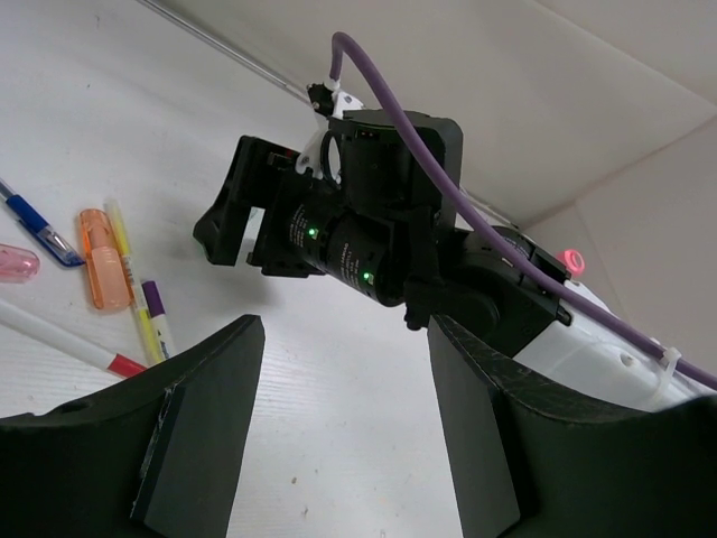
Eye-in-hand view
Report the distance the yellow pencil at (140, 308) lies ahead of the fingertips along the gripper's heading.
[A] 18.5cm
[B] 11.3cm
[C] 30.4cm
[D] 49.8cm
B
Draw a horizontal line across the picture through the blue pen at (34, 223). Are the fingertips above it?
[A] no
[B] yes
A
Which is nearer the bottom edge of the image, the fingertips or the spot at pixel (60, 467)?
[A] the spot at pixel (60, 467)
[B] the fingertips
A
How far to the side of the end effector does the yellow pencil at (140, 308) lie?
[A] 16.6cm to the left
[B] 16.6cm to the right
A
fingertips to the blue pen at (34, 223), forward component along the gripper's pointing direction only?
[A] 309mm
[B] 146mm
B
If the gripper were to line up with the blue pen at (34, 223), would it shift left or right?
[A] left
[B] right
A
